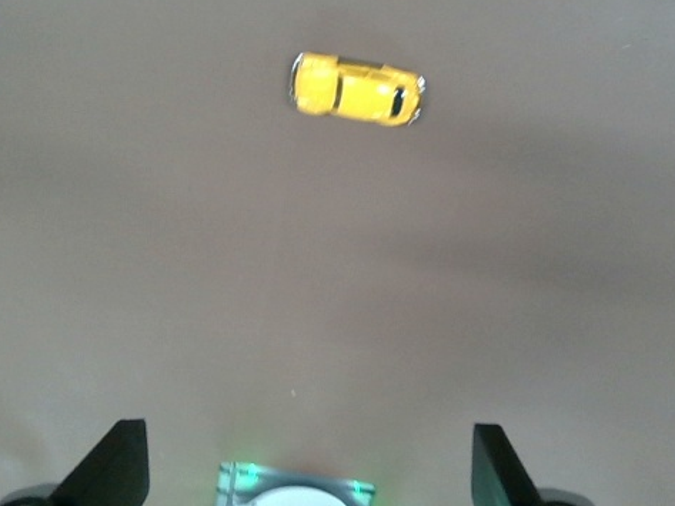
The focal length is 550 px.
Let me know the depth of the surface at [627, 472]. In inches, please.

26.4

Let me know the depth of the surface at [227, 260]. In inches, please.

22.0

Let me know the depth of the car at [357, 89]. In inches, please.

17.3

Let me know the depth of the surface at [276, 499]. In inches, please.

27.1

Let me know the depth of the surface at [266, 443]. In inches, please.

26.4

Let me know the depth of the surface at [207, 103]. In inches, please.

19.2

